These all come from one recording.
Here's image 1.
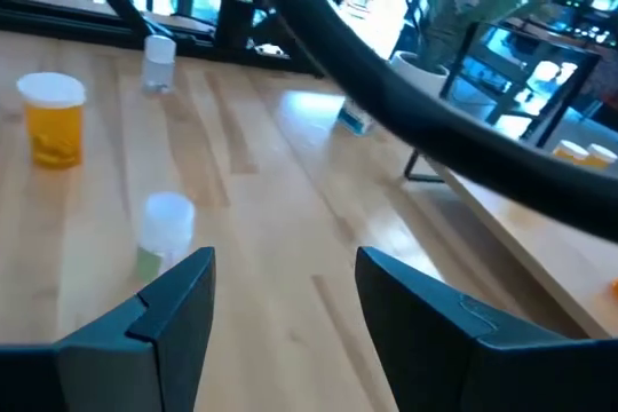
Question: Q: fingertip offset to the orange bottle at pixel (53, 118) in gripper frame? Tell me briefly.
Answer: 176 millimetres to the left, 20 millimetres up and 201 millimetres forward in the hand's frame.

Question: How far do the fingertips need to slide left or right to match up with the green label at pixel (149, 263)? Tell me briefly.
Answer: Roughly 85 millimetres to the left for the green label at pixel (149, 263).

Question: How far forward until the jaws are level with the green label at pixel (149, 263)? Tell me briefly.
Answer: Around 118 millimetres forward.

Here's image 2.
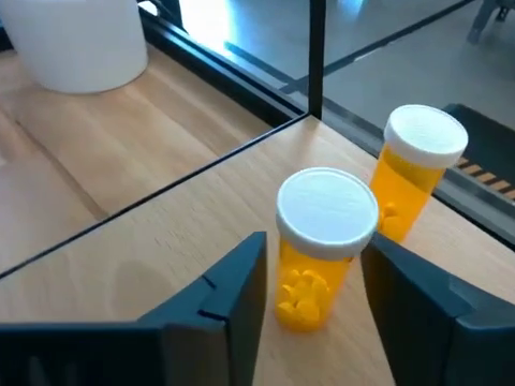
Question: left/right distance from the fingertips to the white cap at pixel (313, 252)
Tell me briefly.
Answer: For the white cap at pixel (313, 252): 5 millimetres to the left.

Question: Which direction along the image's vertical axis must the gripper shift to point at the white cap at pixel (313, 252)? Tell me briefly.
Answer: Move up in the image.

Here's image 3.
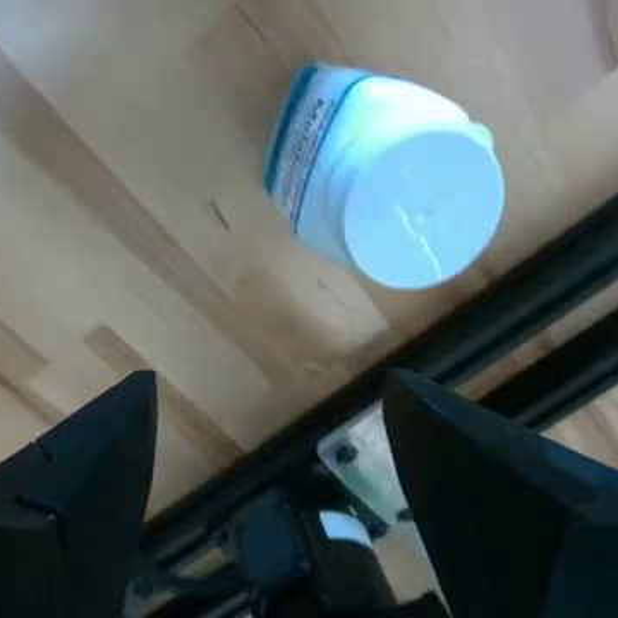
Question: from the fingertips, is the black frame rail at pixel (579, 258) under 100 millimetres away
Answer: Nope.

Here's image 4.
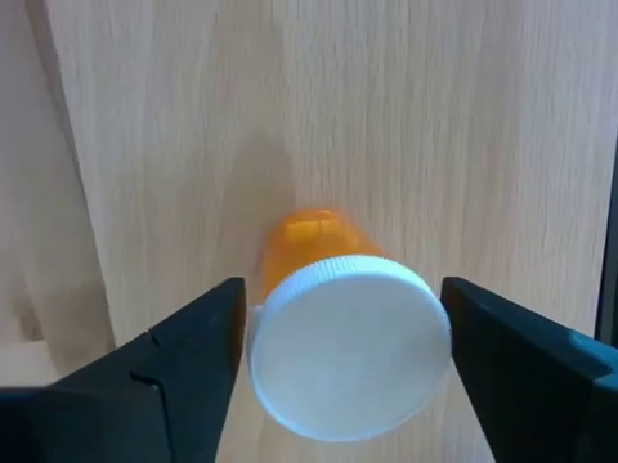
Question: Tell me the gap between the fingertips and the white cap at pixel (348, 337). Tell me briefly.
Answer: 24 millimetres in a straight line.

